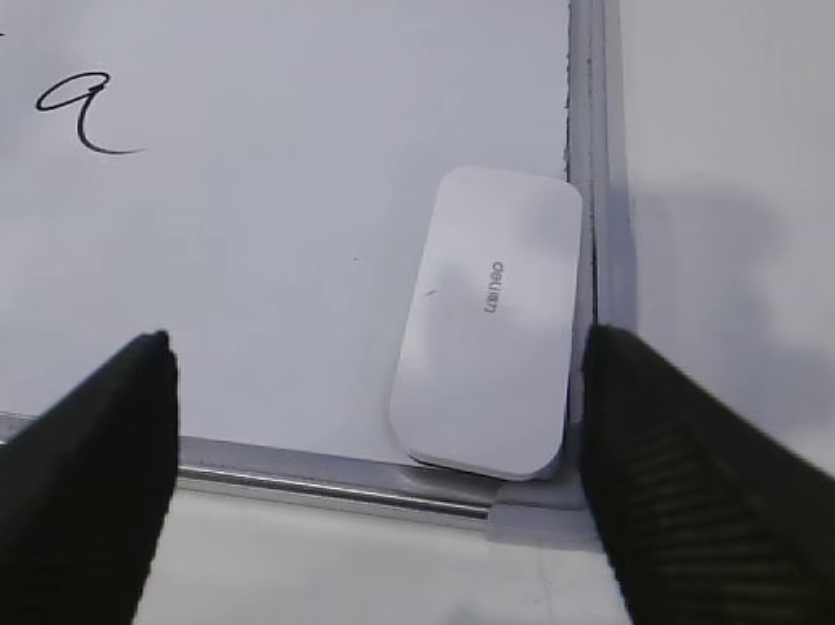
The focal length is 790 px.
**For a 50 mm opening, is the eraser narrow enough? (yes/no)**
no

